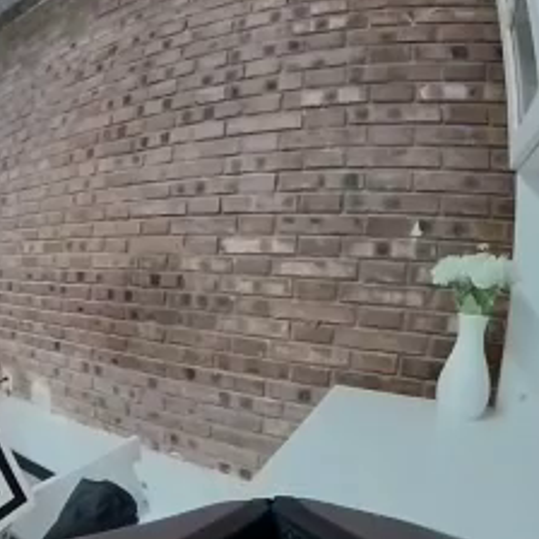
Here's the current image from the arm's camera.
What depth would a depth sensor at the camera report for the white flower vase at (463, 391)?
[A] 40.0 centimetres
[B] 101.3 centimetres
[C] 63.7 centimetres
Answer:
[C] 63.7 centimetres
